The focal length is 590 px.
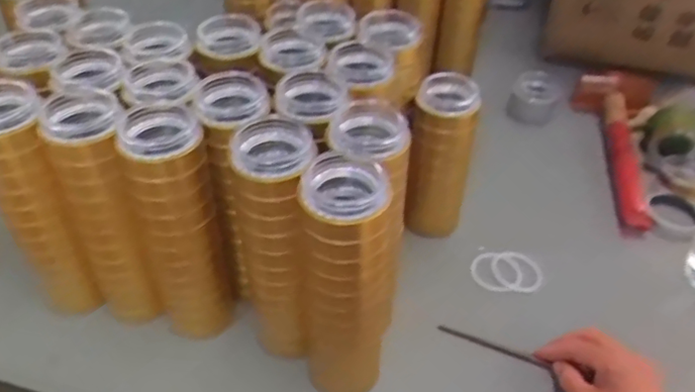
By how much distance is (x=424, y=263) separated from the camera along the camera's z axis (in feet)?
2.467

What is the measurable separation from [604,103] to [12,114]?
0.891 m

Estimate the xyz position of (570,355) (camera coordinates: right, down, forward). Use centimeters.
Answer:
(21.6, 15.4, 57.5)

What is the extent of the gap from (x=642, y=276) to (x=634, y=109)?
0.290m

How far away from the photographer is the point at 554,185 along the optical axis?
116.5 centimetres

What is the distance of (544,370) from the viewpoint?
1.944 feet

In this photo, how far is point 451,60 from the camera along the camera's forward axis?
3.211 feet

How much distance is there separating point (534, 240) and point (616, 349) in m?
0.342

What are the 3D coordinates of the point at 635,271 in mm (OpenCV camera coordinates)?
(406, 106, 837)

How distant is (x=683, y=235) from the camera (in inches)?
29.77

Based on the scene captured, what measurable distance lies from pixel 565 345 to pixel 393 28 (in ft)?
1.170

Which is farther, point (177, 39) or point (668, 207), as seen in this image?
point (668, 207)

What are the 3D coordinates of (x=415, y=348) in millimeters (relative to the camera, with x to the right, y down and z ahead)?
(73, 162, 634)

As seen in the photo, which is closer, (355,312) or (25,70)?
(355,312)

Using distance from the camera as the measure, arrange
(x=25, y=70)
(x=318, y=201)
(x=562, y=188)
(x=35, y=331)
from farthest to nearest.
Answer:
1. (x=562, y=188)
2. (x=35, y=331)
3. (x=25, y=70)
4. (x=318, y=201)

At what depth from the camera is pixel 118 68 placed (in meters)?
0.546

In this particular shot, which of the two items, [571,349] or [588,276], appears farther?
[588,276]

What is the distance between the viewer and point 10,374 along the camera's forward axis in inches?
23.66

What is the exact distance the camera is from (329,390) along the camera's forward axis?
1.828ft

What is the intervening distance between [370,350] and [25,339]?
0.363m

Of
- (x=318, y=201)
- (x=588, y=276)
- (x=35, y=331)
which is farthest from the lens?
(x=588, y=276)

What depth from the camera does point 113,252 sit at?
563 mm

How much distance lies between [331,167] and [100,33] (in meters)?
0.313
